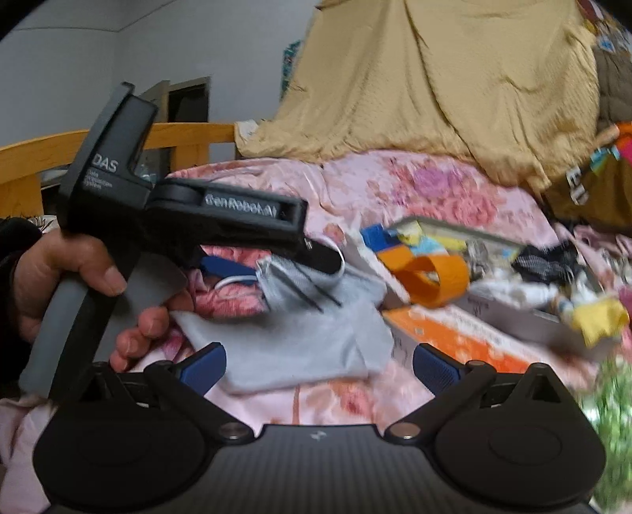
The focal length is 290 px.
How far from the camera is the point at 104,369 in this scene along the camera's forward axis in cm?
7.0

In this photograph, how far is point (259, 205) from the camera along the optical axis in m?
0.140

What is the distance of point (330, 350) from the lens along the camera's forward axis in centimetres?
17.6

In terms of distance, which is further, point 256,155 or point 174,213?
point 256,155

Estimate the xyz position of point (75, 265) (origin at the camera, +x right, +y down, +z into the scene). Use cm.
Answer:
(-12.7, -0.5, 11.3)

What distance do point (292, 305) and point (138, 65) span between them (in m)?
2.354

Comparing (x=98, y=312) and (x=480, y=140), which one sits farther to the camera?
(x=480, y=140)

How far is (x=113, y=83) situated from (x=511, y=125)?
8.855 feet

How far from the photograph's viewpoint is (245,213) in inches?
5.43

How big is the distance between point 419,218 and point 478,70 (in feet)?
2.631

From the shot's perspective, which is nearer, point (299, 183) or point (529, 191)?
point (299, 183)

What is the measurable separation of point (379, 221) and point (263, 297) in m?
0.334

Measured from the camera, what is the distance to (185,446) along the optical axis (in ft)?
0.151

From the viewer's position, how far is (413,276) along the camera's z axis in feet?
0.825

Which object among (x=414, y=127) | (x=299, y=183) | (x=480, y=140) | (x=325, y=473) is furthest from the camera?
(x=414, y=127)

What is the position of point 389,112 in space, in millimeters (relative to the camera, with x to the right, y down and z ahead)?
(220, -513, 812)

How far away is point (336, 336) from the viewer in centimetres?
18.3

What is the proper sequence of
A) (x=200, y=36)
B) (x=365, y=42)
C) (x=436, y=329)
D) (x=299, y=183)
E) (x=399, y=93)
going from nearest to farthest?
(x=436, y=329), (x=299, y=183), (x=399, y=93), (x=365, y=42), (x=200, y=36)

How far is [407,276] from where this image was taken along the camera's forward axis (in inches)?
10.08

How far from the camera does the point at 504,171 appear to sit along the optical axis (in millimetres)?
610

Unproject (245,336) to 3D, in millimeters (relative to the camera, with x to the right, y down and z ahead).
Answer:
(-49, 41, 185)

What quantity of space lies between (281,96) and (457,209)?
3.578ft

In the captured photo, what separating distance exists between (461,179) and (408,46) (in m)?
0.649
